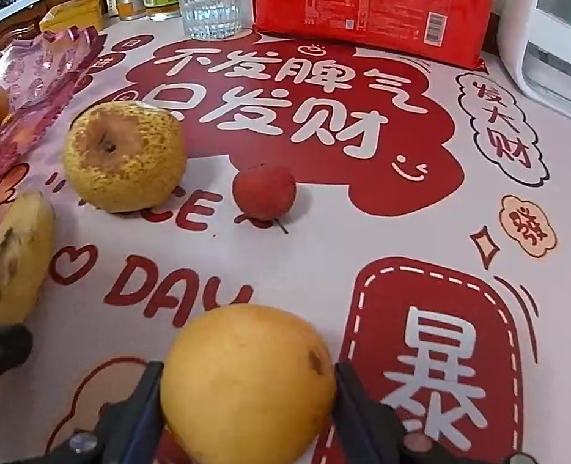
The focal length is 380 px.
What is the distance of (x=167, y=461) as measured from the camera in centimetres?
11.8

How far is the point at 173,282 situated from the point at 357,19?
36.4cm

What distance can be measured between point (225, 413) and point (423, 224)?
6.58 inches

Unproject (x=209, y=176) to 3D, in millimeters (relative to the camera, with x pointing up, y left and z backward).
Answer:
(35, 47, -229)

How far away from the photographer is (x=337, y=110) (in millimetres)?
292

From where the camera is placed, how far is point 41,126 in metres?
0.201

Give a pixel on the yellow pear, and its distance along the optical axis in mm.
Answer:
(248, 390), 82 mm

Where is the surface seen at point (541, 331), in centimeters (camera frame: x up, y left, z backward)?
(-4.8, -14.1, -16.3)

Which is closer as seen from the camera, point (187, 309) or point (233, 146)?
point (187, 309)

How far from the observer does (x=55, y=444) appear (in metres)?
0.116

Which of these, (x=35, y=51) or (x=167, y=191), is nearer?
(x=167, y=191)

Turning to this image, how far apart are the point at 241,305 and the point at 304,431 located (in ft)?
0.128

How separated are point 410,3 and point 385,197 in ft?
0.923

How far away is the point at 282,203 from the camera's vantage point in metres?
0.190

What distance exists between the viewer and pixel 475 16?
13.41 inches

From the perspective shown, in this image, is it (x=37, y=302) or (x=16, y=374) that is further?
(x=37, y=302)

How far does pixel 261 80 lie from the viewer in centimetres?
32.6

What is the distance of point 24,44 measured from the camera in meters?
0.290
